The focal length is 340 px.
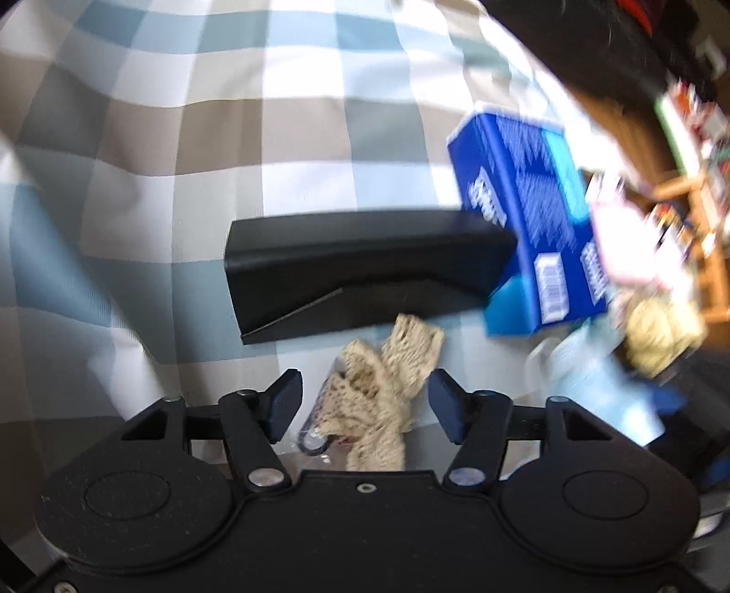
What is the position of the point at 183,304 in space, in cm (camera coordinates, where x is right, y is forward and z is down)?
(-11.0, 18.1, 0.4)

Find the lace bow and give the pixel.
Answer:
[388,387]

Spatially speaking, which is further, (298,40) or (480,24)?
(480,24)

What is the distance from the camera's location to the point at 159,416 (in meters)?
0.080

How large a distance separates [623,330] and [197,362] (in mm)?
337

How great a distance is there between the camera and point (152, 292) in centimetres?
17.4

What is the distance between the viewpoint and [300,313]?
6.92 inches

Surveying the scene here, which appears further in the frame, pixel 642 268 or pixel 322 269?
pixel 642 268

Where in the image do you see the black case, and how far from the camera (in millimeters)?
(360, 268), 167 millimeters

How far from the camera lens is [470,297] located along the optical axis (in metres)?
0.211

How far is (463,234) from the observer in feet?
0.589

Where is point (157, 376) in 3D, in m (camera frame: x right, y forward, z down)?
(-0.104, 0.142, 0.039)

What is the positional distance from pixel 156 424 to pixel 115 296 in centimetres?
12.7

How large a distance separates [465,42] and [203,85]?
268mm

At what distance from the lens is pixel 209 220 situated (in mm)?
192

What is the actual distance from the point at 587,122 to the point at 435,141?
0.303m

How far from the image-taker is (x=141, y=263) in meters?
0.172

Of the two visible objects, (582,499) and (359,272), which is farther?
(359,272)

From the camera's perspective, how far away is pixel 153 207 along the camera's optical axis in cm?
18.0
